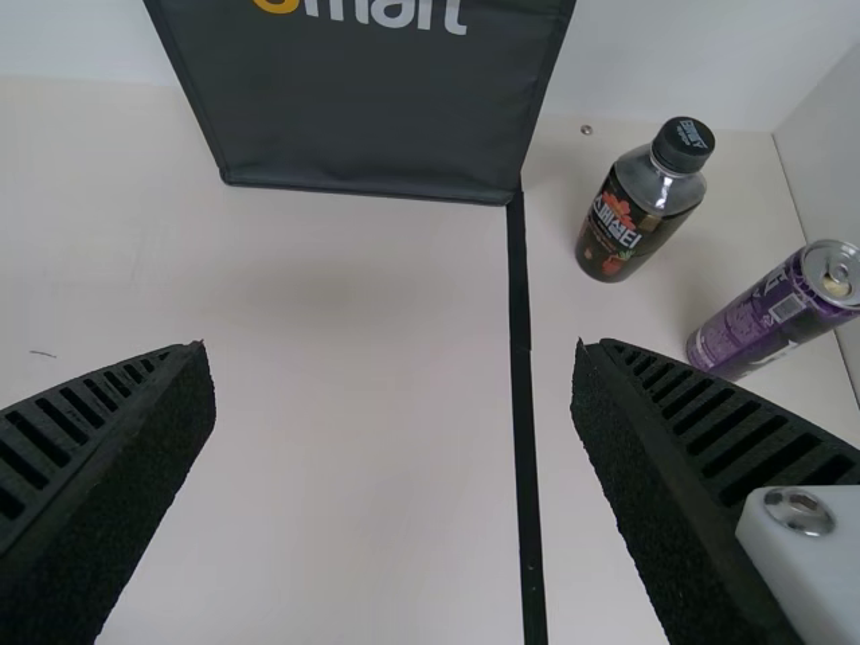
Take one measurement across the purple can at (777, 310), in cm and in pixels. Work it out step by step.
Real size ≈ 5.6 cm
Endpoints: (761, 279), (796, 347)
Size in pixels = √((796 − 761)² + (347 − 279)²) = 76 px
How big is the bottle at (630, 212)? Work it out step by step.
Real size ≈ 16.3 cm
Endpoints: (581, 267), (706, 128)
Size in pixels = √((706 − 581)² + (267 − 128)²) = 187 px
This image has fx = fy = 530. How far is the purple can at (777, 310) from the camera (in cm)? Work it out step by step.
Depth = focal length × real size ÷ size in pixels = 530 × 5.6 ÷ 76 = 39.1 cm
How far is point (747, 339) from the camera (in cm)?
40.9
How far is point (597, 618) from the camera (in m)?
0.387
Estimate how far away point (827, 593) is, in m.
0.053
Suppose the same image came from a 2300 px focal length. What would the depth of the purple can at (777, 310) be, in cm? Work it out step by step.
Depth = focal length × real size ÷ size in pixels = 2300 × 5.6 ÷ 76 = 169.5 cm
